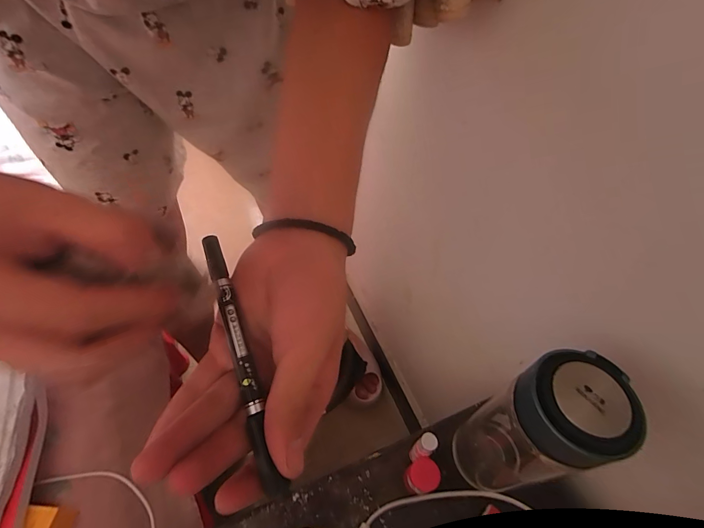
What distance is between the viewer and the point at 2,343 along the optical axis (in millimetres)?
131

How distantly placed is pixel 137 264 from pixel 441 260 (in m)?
0.406

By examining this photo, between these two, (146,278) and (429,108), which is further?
(429,108)

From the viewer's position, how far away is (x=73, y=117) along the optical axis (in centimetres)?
36.0

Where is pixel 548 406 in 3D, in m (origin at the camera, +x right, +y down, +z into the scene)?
(0.130, 0.094, 0.237)

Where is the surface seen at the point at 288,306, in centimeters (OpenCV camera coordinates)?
(-3.3, 2.2, 18.3)

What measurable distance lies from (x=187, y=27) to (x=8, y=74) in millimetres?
167

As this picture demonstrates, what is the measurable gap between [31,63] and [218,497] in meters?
0.404

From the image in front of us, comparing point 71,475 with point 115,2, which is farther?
point 71,475

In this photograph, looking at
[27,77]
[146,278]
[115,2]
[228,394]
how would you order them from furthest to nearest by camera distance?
[27,77]
[115,2]
[228,394]
[146,278]

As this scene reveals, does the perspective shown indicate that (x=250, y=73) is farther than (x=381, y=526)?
Yes

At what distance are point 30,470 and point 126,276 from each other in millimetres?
332

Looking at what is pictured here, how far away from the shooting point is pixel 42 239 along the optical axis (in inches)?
5.95

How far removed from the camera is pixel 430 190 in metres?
0.459

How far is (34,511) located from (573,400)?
0.458m

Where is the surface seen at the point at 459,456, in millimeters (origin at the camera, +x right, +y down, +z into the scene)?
(119, 213, 396)

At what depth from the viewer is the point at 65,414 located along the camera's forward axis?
1.258 ft

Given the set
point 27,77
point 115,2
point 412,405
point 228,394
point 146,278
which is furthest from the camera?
point 412,405

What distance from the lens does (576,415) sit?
0.762 feet

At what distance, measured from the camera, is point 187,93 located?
390 mm

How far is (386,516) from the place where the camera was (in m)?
0.359

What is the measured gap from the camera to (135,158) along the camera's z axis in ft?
1.389

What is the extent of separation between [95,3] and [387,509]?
533 millimetres
